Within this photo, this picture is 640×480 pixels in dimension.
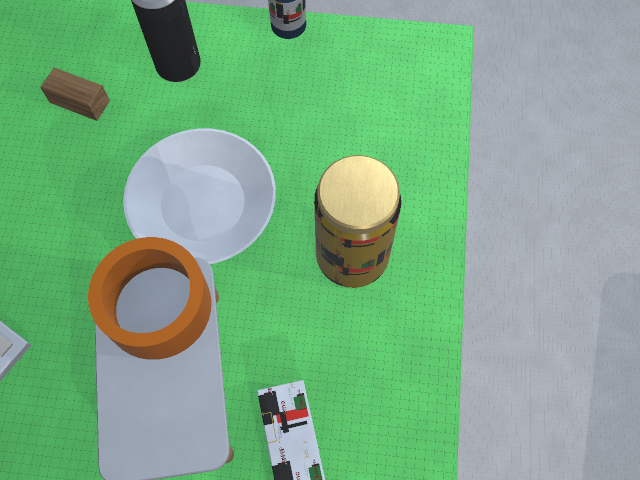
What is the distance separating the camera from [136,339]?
0.61 meters

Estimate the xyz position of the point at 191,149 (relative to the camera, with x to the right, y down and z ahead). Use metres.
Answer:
(-0.140, -0.099, 0.794)

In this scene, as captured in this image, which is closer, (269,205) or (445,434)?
(445,434)

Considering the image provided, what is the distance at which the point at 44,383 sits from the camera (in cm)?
71.1

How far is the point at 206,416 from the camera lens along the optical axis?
632 mm

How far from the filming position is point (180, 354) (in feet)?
2.14

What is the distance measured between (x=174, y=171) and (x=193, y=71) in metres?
0.13

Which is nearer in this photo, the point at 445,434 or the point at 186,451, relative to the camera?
the point at 186,451

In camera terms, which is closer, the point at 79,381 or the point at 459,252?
the point at 79,381

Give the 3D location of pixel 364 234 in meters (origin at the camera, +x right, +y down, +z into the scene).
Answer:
(0.038, -0.005, 0.621)

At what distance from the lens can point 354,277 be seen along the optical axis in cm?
71.1

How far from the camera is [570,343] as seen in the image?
1.56 metres

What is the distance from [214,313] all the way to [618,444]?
1126mm

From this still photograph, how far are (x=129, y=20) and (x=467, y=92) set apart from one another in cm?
41.2

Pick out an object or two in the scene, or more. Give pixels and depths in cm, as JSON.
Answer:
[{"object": "plate", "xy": [201, 193], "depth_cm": 78.4}]

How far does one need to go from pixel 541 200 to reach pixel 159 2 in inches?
46.59

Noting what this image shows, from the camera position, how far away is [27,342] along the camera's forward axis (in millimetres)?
714

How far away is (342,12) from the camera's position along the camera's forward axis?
189.3cm
